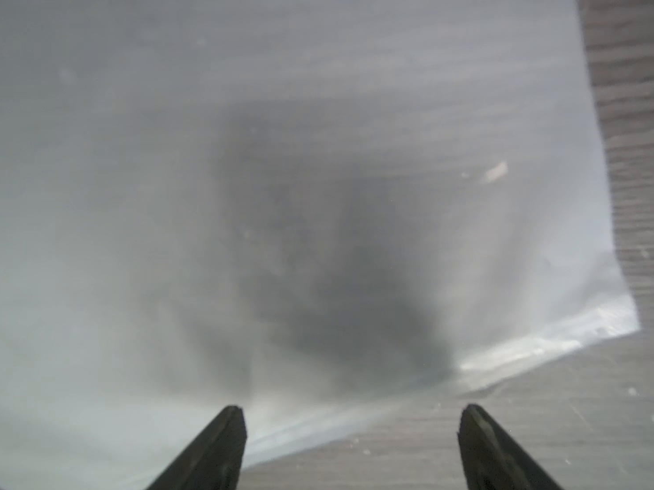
The axial distance from the jaws to the flat frosted zip-top bag at 189,230 is 0.7 inches.
You point straight at the flat frosted zip-top bag at 189,230 after moving 1.8 inches left and 2.2 inches up.
